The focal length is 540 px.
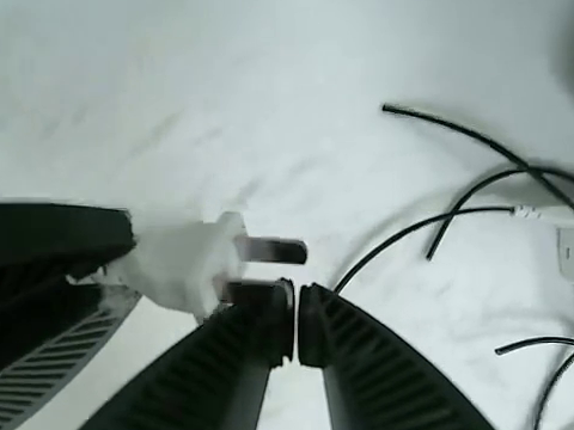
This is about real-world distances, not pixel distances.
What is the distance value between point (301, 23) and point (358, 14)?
1.36 inches

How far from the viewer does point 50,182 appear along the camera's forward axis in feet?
0.977

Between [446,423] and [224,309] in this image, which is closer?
[446,423]

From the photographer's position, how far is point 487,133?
32.2 cm

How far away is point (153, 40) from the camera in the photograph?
1.026 ft

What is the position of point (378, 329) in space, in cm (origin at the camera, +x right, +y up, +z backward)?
(1.9, -2.4, -11.4)

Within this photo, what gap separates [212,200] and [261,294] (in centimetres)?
17.9

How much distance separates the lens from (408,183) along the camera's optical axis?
0.316 meters

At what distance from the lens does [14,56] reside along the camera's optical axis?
0.305 metres

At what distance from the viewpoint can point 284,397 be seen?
29.4 cm

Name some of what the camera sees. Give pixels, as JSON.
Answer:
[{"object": "white two-prong plug", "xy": [193, 265]}]

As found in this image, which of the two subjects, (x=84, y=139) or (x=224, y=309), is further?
(x=84, y=139)

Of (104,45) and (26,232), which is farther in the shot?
(104,45)

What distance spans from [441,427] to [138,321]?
23.4 centimetres

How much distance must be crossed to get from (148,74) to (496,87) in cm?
20.6

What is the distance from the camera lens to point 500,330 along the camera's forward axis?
0.310 m

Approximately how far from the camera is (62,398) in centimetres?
28.5

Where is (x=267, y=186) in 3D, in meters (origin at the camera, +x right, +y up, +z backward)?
(-0.011, 0.016, -0.308)
